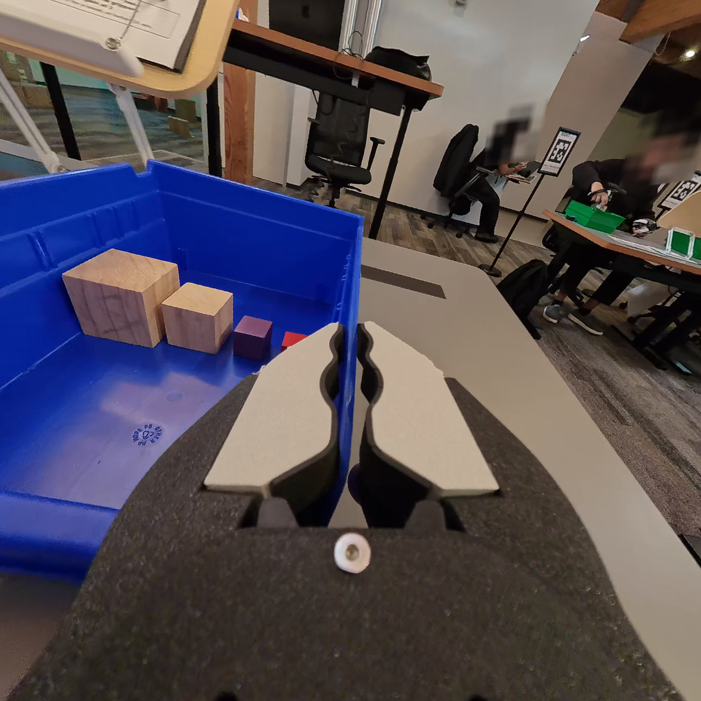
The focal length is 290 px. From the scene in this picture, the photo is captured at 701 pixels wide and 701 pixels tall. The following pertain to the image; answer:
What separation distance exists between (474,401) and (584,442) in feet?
0.87

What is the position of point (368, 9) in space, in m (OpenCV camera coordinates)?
(0.191, -3.534, 3.046)

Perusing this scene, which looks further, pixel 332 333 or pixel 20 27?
pixel 20 27

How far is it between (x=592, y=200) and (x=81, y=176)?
2808 millimetres

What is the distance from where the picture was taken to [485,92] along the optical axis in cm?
344.6

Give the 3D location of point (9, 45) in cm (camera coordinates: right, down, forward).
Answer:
(-32.6, -29.2, 28.1)

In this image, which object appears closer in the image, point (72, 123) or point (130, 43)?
point (130, 43)

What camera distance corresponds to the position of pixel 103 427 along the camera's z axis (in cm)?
17.5

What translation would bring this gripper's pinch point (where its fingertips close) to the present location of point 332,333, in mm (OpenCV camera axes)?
(-8, 4, -28)

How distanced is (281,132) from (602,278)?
428.2 centimetres

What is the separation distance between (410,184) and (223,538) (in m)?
4.72

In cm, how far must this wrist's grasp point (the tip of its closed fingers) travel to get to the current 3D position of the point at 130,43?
39.5

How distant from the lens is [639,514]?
0.725ft

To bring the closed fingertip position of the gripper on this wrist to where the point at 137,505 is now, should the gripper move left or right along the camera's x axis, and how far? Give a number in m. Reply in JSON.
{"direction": "left", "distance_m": 0.043}

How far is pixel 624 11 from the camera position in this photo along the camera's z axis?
464.8 centimetres

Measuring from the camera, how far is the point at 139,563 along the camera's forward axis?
51 mm

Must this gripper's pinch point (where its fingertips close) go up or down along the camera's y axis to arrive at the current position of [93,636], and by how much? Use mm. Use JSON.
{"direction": "down", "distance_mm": 52}

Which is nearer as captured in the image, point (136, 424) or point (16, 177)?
point (136, 424)

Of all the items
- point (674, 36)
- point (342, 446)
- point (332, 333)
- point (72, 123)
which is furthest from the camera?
point (674, 36)

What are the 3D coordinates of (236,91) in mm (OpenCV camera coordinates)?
(-822, -1867, 2120)

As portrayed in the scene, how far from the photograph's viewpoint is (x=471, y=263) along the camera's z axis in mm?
3103

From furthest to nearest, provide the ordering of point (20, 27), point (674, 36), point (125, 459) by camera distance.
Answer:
point (674, 36) → point (20, 27) → point (125, 459)

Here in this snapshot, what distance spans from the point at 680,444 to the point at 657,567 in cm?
202.1

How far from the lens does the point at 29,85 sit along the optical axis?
3.60 metres

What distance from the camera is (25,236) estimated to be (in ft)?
0.59

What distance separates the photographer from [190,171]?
0.896ft

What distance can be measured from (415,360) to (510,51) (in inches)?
192.08
